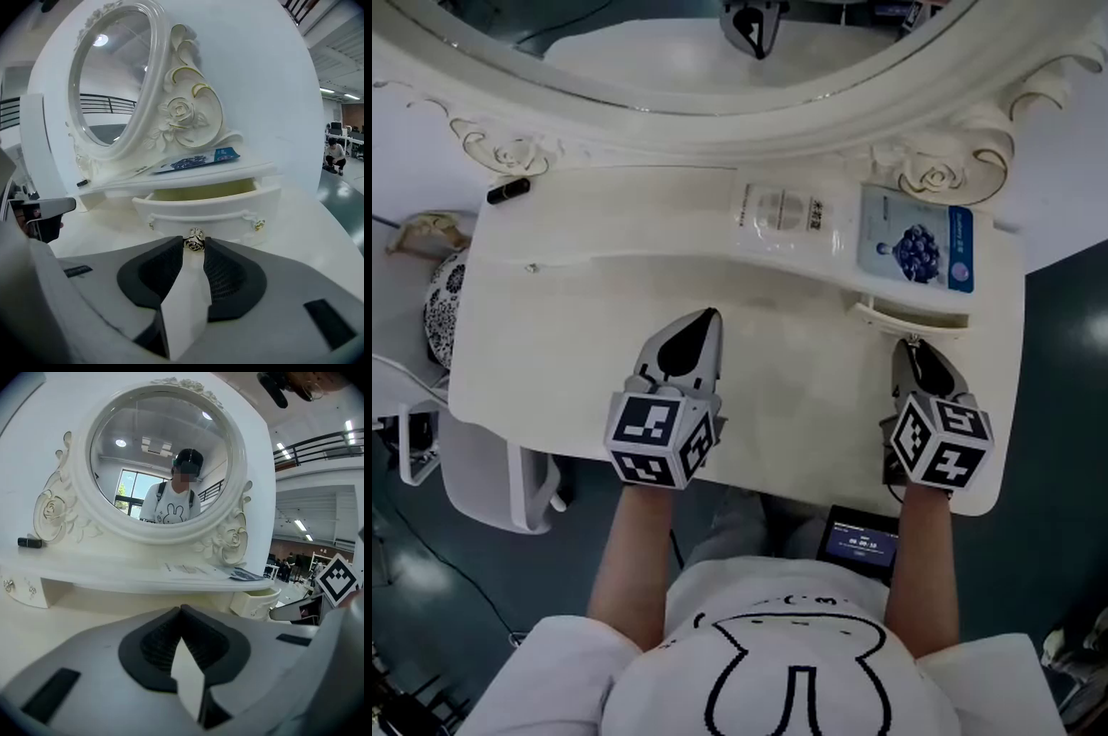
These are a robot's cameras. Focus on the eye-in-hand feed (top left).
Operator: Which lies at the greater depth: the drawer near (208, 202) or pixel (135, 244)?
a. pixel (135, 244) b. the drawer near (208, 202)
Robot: a. pixel (135, 244)
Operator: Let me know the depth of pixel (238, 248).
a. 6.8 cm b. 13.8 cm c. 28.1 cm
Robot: a. 6.8 cm
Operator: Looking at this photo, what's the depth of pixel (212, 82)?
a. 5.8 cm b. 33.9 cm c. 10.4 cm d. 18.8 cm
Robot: d. 18.8 cm
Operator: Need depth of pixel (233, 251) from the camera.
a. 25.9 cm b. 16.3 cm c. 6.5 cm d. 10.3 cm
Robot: c. 6.5 cm
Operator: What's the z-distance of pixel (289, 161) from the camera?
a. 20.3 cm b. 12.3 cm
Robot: a. 20.3 cm
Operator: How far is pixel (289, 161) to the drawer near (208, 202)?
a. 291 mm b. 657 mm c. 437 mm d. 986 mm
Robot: a. 291 mm
